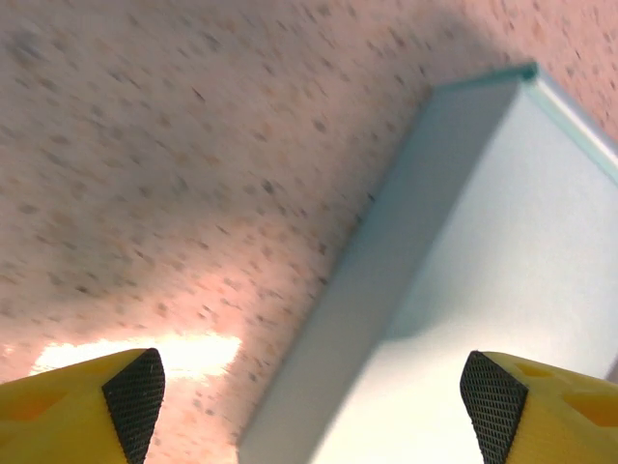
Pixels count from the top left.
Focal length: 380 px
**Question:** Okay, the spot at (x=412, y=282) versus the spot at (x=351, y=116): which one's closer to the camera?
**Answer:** The spot at (x=412, y=282)

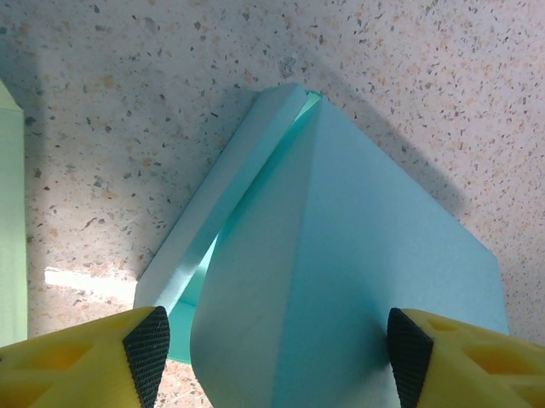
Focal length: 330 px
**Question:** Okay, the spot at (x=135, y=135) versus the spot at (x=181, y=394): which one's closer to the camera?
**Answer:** The spot at (x=135, y=135)

